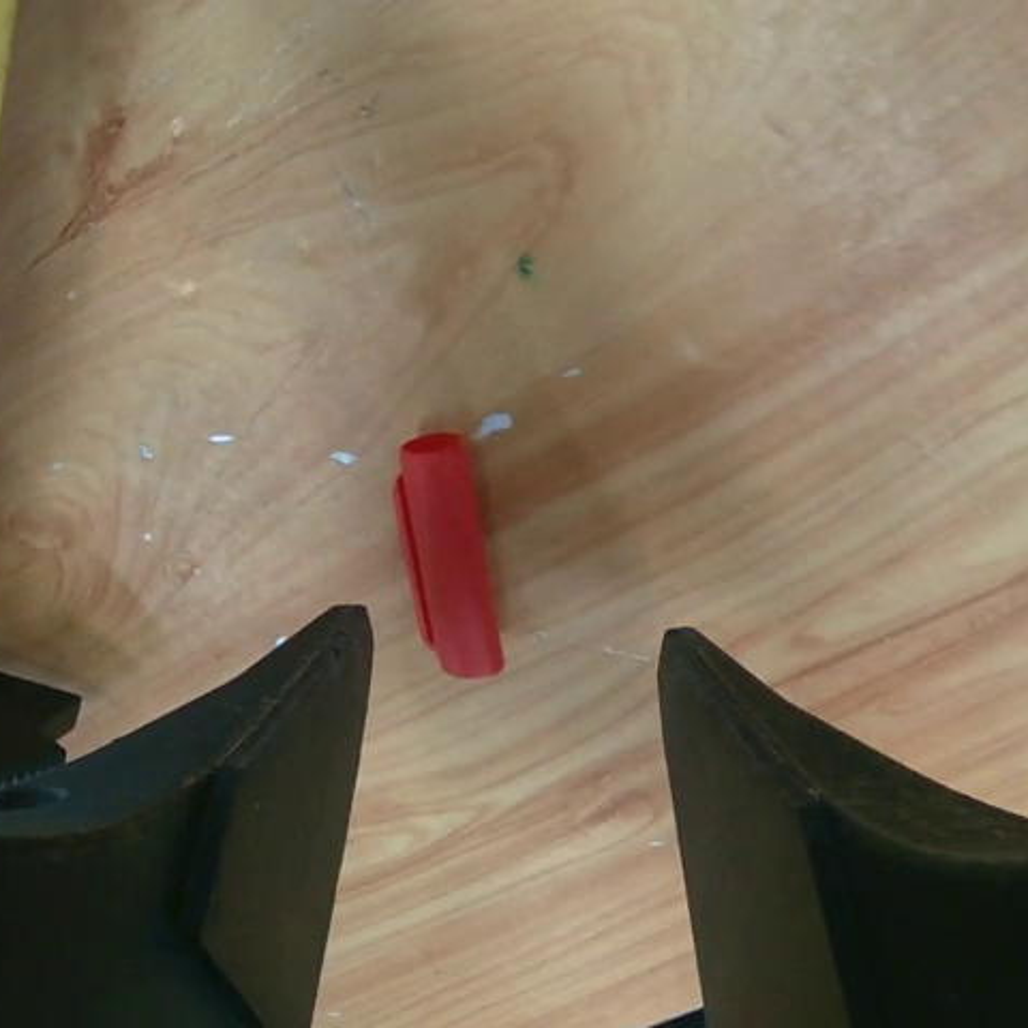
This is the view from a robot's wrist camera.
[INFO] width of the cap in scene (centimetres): 1.4
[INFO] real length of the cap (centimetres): 4.4
